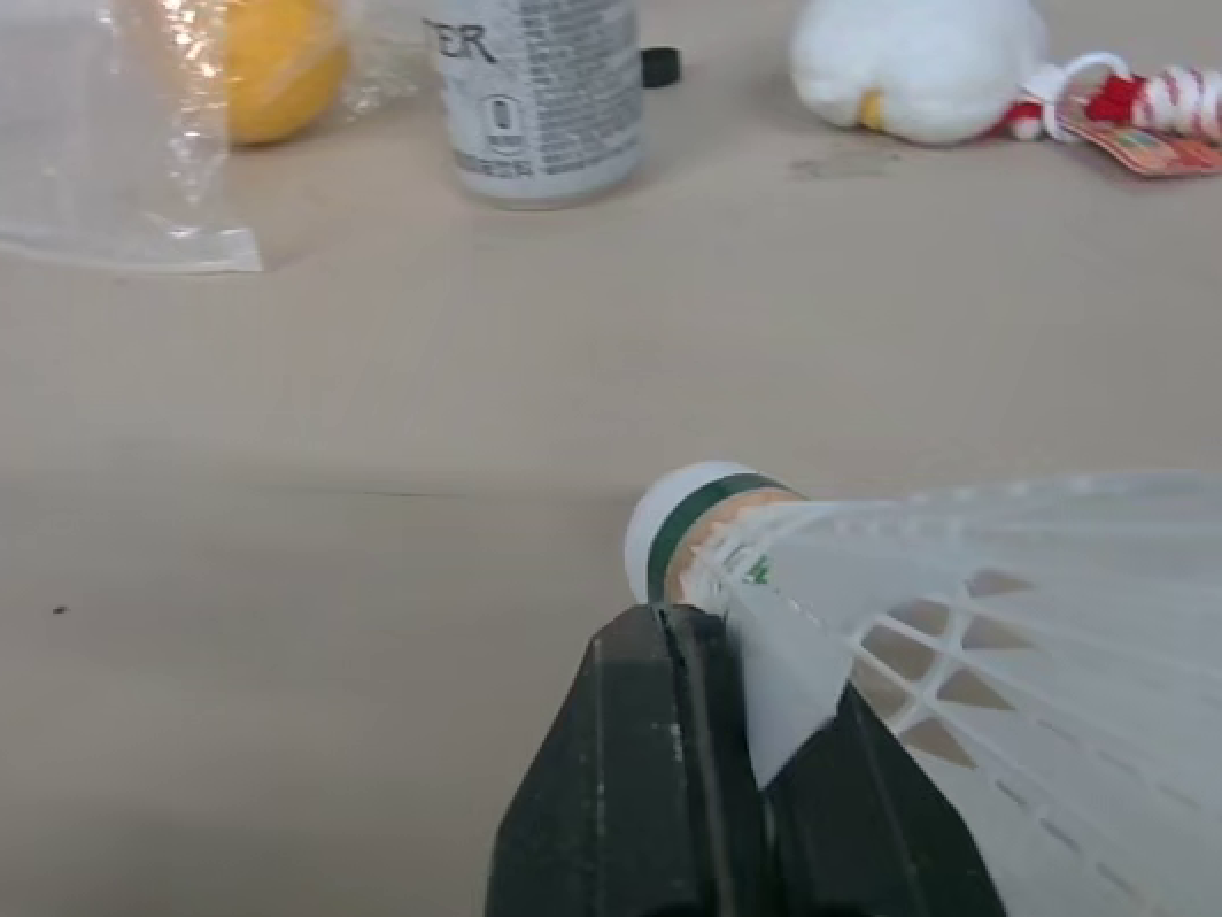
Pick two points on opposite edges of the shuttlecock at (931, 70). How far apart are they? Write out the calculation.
Real size: about 6.9 cm
Edge pixels: (791, 70), (1037, 70)
Size in the image = 1037 - 791 = 246 px
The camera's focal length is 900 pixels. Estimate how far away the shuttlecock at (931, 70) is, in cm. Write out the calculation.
Depth = focal length * real size / size in the image = 900 * 6.9 / 246 = 25.2 cm
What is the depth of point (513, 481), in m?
0.164
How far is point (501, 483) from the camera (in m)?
0.164
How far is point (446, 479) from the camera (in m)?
0.167
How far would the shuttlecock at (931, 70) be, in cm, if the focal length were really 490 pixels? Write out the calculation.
Depth = focal length * real size / size in the image = 490 * 6.9 / 246 = 13.7 cm
